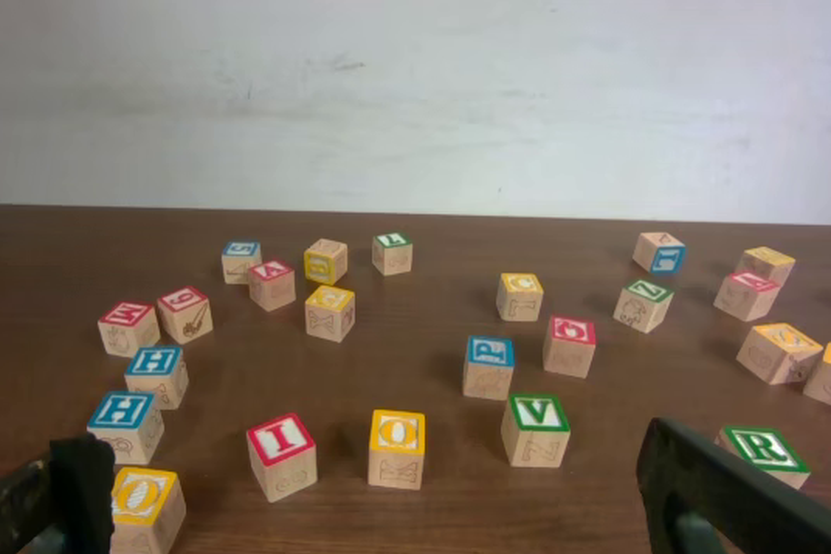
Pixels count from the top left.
Looking through the camera, the yellow block at pixel (399, 425) is about 28.8 cm away.
The approach-axis offset between the TCP and the red-faced cube at pixel (127, 326) is 25.6 cm.
The left/right displacement of the yellow block at pixel (399, 425) relative to the tool tip is 2.2 cm right.
To grasp the red-faced cube at pixel (127, 326), the jaws have to slide left.
